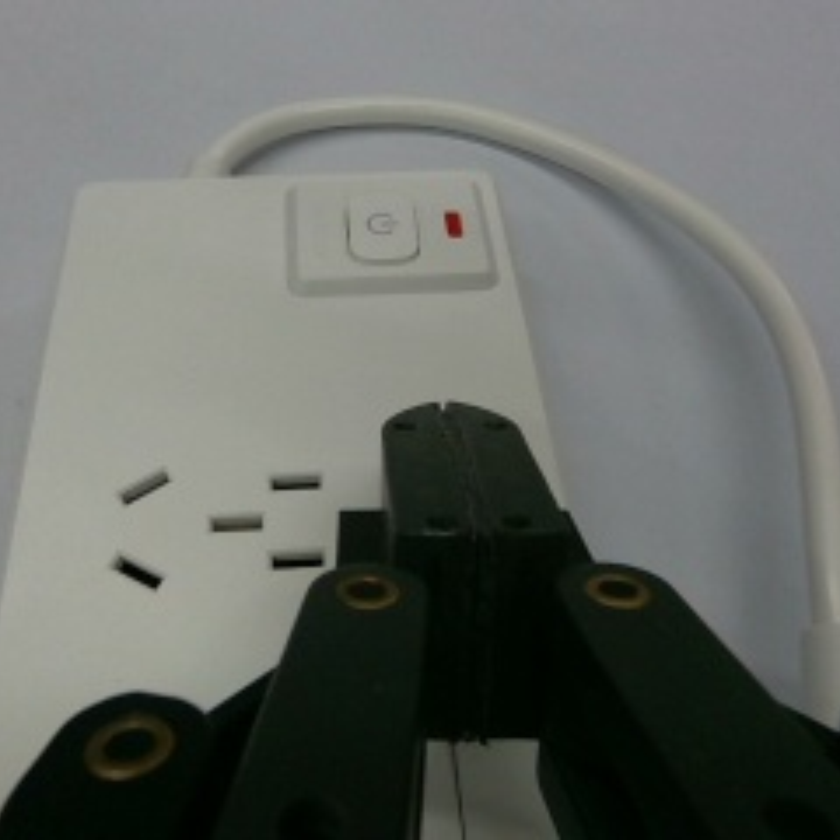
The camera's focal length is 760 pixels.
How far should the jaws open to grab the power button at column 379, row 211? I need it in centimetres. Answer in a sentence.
It measures about 1.3 cm.
